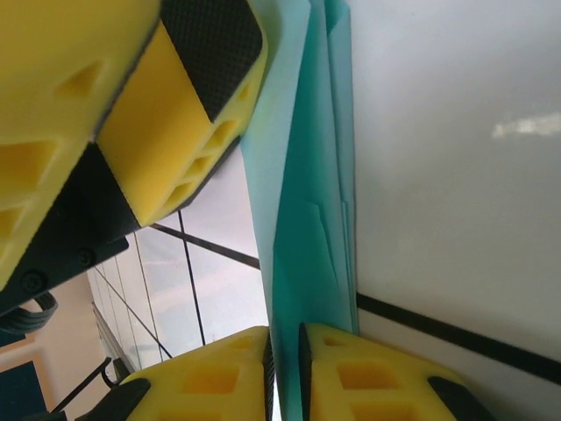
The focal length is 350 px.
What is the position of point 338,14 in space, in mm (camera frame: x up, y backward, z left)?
(40, -68, -12)

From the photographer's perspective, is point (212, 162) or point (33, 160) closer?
point (33, 160)

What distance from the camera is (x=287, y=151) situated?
0.272ft

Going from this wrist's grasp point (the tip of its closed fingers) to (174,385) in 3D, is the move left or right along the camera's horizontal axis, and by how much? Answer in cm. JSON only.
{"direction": "left", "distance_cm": 2.1}

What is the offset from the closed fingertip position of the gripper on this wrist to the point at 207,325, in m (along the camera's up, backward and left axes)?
(-0.021, -0.078, 0.038)

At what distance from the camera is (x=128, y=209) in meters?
0.100

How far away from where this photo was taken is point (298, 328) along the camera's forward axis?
90 mm

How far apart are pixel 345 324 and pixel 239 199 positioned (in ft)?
0.180

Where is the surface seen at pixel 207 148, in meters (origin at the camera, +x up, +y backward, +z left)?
(0.017, -0.091, 0.019)

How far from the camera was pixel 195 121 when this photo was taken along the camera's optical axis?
0.082 m

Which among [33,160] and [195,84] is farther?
[195,84]

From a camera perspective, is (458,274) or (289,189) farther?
(289,189)

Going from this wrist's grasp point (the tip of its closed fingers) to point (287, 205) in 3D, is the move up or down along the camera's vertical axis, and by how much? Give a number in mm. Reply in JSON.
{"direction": "up", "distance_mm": 37}

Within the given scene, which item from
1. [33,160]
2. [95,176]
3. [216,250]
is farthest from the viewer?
[216,250]

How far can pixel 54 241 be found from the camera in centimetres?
9.7

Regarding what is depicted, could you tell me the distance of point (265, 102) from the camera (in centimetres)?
8.6

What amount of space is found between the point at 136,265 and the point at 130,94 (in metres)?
0.208

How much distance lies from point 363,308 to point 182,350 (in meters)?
0.169

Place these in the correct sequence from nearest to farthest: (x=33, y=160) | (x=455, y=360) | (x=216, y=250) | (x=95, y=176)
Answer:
1. (x=33, y=160)
2. (x=455, y=360)
3. (x=95, y=176)
4. (x=216, y=250)

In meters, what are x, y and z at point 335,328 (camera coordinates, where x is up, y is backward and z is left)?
(-0.028, -0.085, -0.014)

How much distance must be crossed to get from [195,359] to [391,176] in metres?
0.054

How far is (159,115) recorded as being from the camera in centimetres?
8.6

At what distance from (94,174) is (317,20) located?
0.246ft

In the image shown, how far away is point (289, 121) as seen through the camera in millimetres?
80

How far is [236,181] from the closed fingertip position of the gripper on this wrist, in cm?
5.4

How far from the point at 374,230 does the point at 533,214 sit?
0.030 m

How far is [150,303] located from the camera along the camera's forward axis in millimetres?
258
